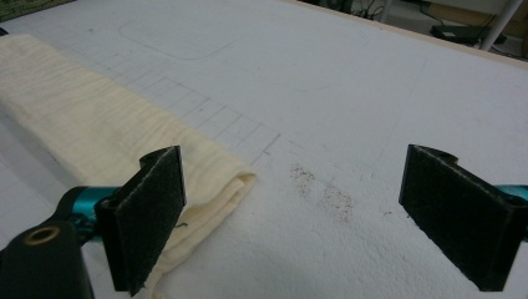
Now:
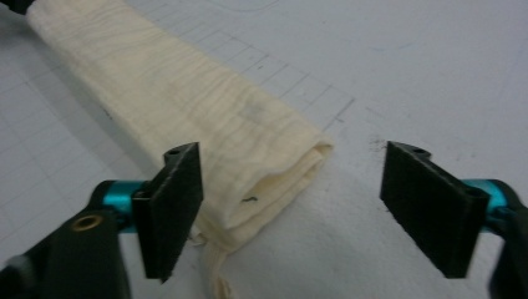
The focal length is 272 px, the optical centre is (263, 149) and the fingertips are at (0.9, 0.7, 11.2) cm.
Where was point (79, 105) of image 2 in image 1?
[27, 151]
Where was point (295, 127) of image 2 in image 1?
[220, 163]
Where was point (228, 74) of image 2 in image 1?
[166, 118]
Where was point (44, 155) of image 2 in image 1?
out of view
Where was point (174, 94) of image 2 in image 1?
[119, 139]
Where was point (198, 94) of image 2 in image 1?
[140, 138]
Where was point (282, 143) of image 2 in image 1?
[207, 178]
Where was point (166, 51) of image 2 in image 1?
[113, 100]
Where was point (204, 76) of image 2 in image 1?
[146, 122]
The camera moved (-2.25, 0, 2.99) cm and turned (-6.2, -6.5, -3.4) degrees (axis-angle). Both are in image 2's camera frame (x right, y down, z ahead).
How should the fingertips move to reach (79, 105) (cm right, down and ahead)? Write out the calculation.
In image 1: (27, 151)
Lens distortion: small
Without the rotation = (27, 151) rotated by (6.2, 6.5, 3.4) degrees = (76, 110)
Parallax in y = 110 - 105 = 5 px, too small to triangulate
Depth ≈ 18.5 cm
Right of the camera ≈ -12.7 cm
Down from the camera ≈ -3.0 cm
Offset = (right, down, depth) - fingertips = (-12.7, -3.0, 18.5) - (0.9, 0.7, 11.2) = (-13.6, -3.7, 7.3) cm
Between the fingers? no
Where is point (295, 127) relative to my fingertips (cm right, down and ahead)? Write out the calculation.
In image 1: (220, 163)
Lens distortion: small
Without the rotation = (220, 163) rotated by (6.2, 6.5, 3.4) degrees = (251, 132)
Parallax in x = 251 - 295 = -44 px
Pixels from centre = 251 - 263 = -12 px
Depth = (focal length * move right - pixels from centre * move ahead) / parallax = (272 * (-2.25) - (-12) * 2.99) / (-44) = (-612 - (-35.88)) / (-44) = -576.12 / (-44) = 13.1 cm
Right of the camera = (x - centre x) * depth / focal length = (295 - 263) * 13.1 / 272 = 1.5 cm
Down from the camera = (y - centre y) * depth / focal length = (127 - 149) * 13.1 / 272 = -1.1 cm
Offset = (right, down, depth) - fingertips = (1.5, -1.1, 13.1) - (0.9, 0.7, 11.2) = (0.6, -1.8, 1.9) cm
Between the fingers? no
